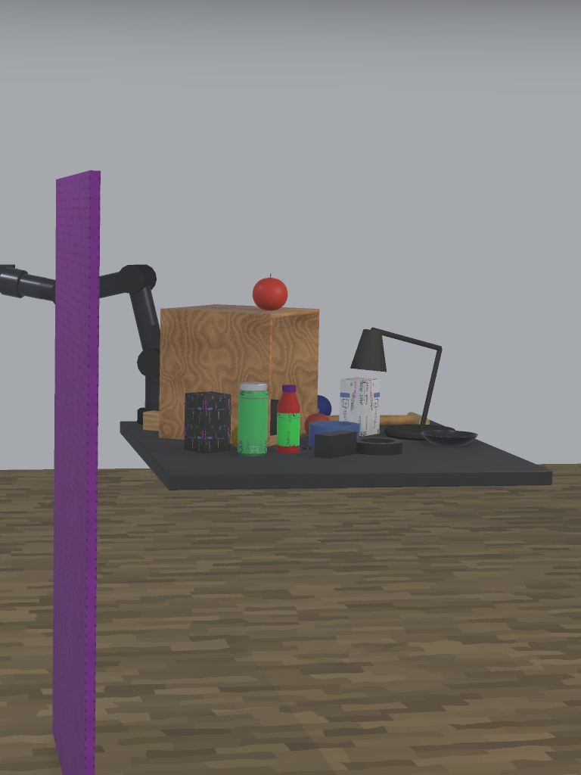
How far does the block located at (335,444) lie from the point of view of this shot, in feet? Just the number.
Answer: 11.4
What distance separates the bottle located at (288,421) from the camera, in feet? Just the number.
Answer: 11.6
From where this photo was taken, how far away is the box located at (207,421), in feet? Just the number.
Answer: 11.5
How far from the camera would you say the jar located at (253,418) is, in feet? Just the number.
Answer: 11.4
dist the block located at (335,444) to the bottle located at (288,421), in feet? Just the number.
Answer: 0.4
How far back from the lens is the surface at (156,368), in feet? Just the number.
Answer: 13.0
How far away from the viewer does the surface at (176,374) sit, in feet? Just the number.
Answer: 12.2
